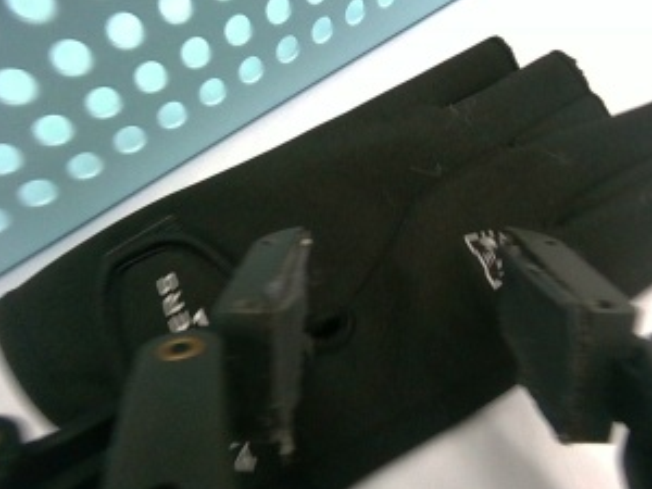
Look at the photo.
(1) What's the z-distance of the spot at (477, 374) from the camera?
(1) 9.5 cm
(2) 19.1 cm
(3) 38.3 cm
Solution: (1) 9.5 cm
(2) The spot at (298, 268) and the spot at (563, 411): distance?
(1) 1.2 cm
(2) 3.1 cm
(3) 1.9 cm
(4) 5.0 cm
Solution: (4) 5.0 cm
(3) What's the z-distance of the spot at (563, 411) from the camera?
(1) 7.0 cm
(2) 10.3 cm
(3) 3.3 cm
(4) 4.8 cm
Solution: (1) 7.0 cm
(4) The spot at (444, 170) — depth?
(1) 6.2 cm
(2) 12.6 cm
(3) 3.1 cm
Solution: (2) 12.6 cm
(5) How far is the spot at (474, 437) located from the spot at (477, 374)?
(1) 2.4 cm
(2) 7.4 cm
(3) 13.2 cm
(4) 4.2 cm
Solution: (1) 2.4 cm
(6) how far away is the spot at (298, 268) from the camera in this shot
(1) 8.7 cm
(2) 5.1 cm
Solution: (1) 8.7 cm
(7) I want to know how far the spot at (292, 27) is from the camera.
(1) 4.0 cm
(2) 30.8 cm
(3) 15.6 cm
(4) 7.9 cm
Solution: (3) 15.6 cm
